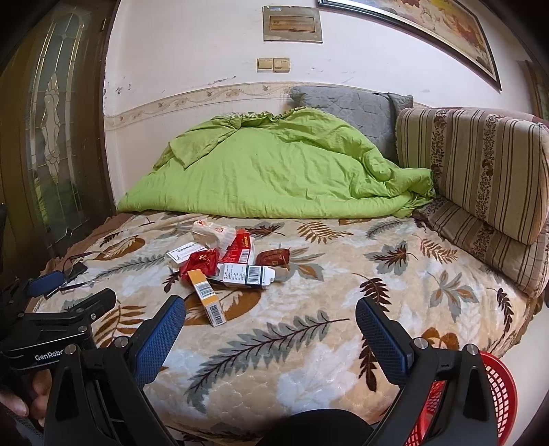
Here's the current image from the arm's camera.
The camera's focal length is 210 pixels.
Let me know the depth of the spot at pixel (x=301, y=170). Answer in a sentence.
In camera coordinates, the spot at pixel (x=301, y=170) has a depth of 76.6 cm.
Who's farther from the camera here, the spot at pixel (x=307, y=173) or the spot at pixel (x=116, y=165)? Answer in a sentence.
Seen from the camera, of the spot at pixel (x=307, y=173) and the spot at pixel (x=116, y=165) the further one is the spot at pixel (x=116, y=165).
The spot at pixel (x=331, y=172) is it farther from camera than the spot at pixel (x=224, y=354)? Write 1 for yes and 0 for no.
1
What is the distance between the camera and the spot at pixel (x=340, y=134)? Answer in a sentence.
The range from the camera to the spot at pixel (x=340, y=134) is 78.6 cm.
What depth does the camera see the spot at pixel (x=210, y=64) at? Answer in a sentence.
The range from the camera to the spot at pixel (x=210, y=64) is 81.8 cm.
Please determine how far apart the spot at pixel (x=116, y=165) and the spot at pixel (x=224, y=354) are. Answer in a sentence.
The 3D distance between the spot at pixel (x=116, y=165) and the spot at pixel (x=224, y=354) comes to 133.6 cm.
